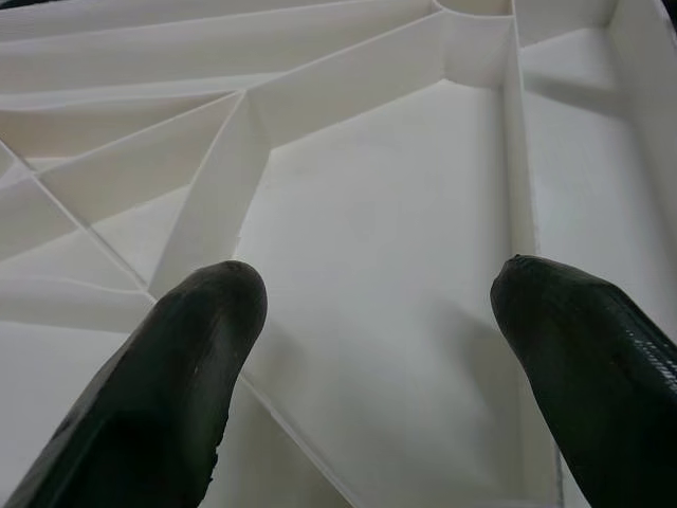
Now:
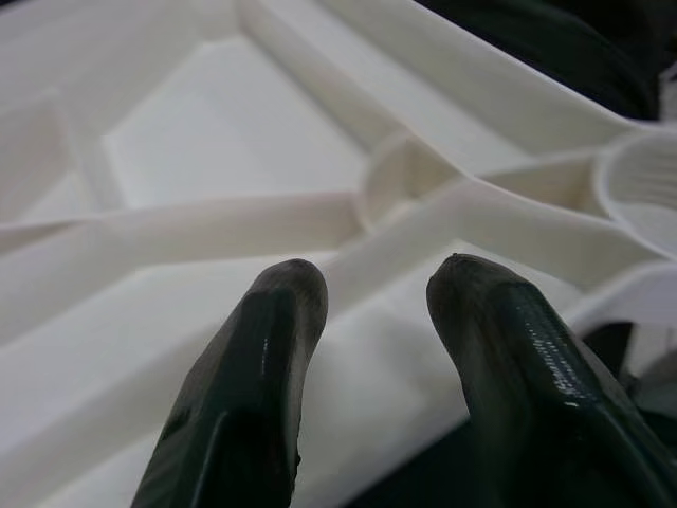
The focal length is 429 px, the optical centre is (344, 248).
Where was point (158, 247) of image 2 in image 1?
hidden
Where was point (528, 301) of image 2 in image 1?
on the gripper
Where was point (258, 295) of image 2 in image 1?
on the gripper
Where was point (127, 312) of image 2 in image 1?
hidden
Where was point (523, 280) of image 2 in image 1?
on the gripper
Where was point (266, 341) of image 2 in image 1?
on the gripper
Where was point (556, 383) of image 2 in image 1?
on the gripper
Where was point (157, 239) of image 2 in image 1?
hidden
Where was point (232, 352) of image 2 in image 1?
on the gripper
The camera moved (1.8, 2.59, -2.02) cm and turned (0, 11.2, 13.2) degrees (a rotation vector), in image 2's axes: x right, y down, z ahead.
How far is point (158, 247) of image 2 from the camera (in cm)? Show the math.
Same point in image 1: hidden, so can't triangulate
Estimated depth ≈ 15.4 cm
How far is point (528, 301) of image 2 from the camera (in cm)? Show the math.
Same point in image 1: it moves with the camera, so can't triangulate
Estimated depth ≈ 6.8 cm
